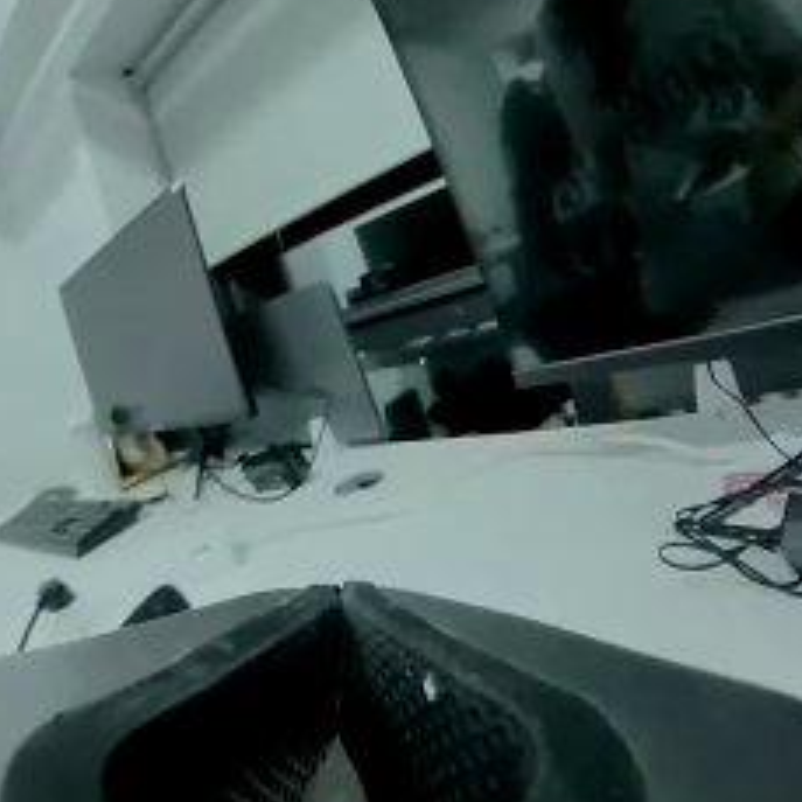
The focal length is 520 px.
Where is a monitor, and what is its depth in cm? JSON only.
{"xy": [148, 327], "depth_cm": 86.8}
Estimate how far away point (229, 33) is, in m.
1.08
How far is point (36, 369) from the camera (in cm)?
174.6
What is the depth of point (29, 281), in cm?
178.0
